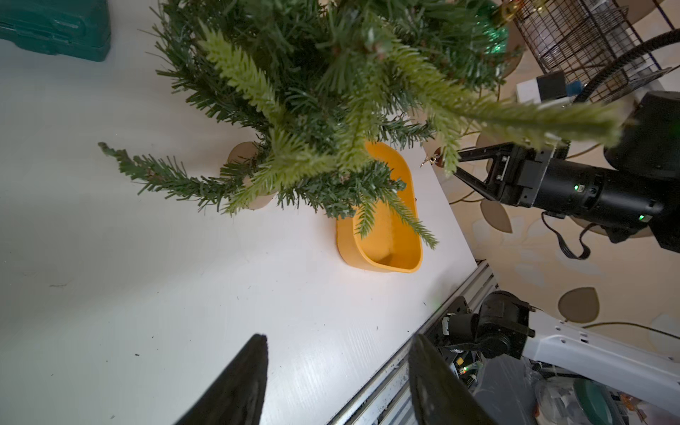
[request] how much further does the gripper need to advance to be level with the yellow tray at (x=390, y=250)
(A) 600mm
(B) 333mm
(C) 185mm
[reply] B
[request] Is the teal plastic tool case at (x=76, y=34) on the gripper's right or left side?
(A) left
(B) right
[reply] A
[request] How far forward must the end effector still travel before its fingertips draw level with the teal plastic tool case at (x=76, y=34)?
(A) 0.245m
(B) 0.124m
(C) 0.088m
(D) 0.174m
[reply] A
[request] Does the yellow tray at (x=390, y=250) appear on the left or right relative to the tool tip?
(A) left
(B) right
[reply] B
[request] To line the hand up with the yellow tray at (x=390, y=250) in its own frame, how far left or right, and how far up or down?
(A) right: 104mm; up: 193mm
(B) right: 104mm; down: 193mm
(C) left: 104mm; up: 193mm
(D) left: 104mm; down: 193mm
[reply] B
